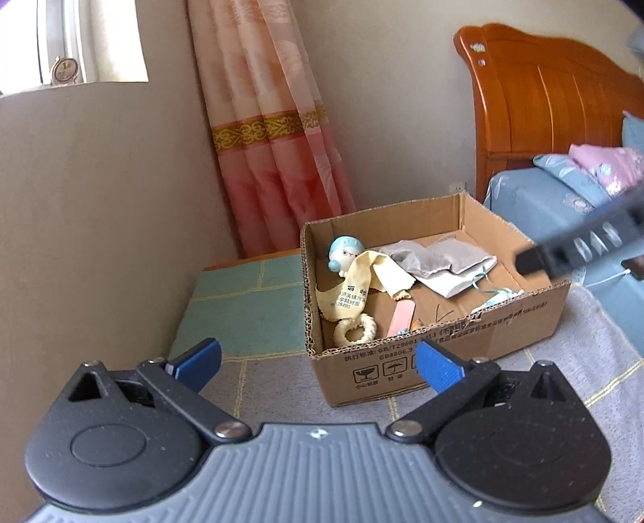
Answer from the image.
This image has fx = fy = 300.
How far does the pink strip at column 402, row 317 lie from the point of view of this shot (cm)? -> 30cm
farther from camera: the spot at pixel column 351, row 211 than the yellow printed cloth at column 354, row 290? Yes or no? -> Yes
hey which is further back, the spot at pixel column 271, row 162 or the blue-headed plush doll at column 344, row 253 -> The spot at pixel column 271, row 162
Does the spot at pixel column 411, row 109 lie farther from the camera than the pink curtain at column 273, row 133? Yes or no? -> Yes
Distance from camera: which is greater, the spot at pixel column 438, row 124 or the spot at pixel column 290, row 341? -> The spot at pixel column 438, row 124
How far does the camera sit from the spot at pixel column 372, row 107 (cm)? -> 101cm
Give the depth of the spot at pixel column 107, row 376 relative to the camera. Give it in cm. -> 8cm
